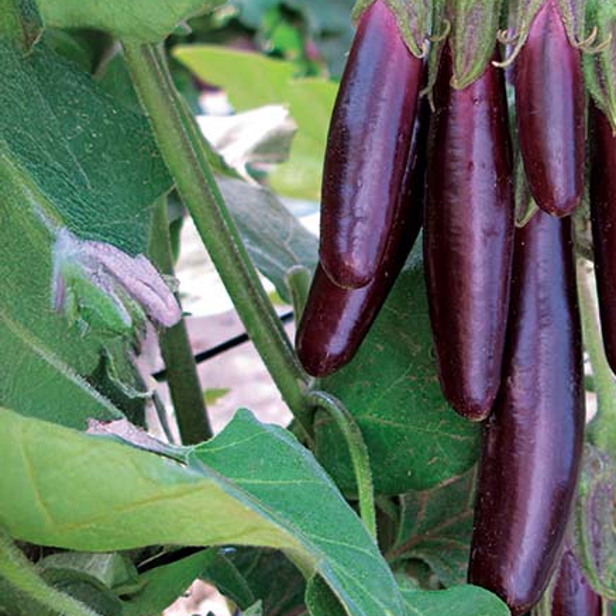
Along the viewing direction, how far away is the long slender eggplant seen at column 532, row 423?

The depth is 23.8 in.

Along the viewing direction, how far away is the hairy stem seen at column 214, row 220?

The depth is 26.6 in.

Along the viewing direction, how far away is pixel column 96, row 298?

The depth is 22.4 in.

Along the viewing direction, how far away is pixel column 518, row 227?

The depth is 23.9 in.

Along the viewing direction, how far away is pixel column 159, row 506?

The depth is 19.8 in.

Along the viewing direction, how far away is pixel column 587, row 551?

The depth is 26.1 in.

